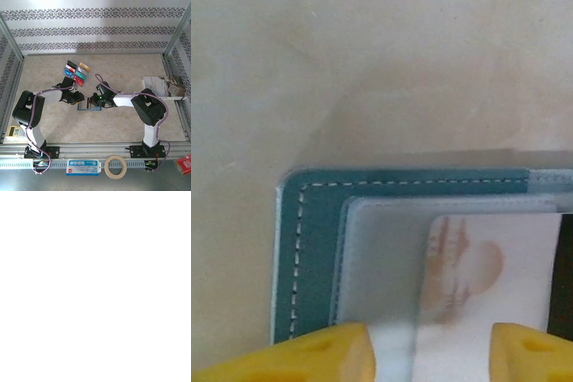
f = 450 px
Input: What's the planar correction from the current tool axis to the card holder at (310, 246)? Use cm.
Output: 2.2 centimeters left, then 2.3 centimeters up
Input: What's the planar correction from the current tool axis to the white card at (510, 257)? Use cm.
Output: 1.9 centimeters right, then 1.0 centimeters up
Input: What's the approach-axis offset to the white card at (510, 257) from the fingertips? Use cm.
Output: 1.7 centimeters
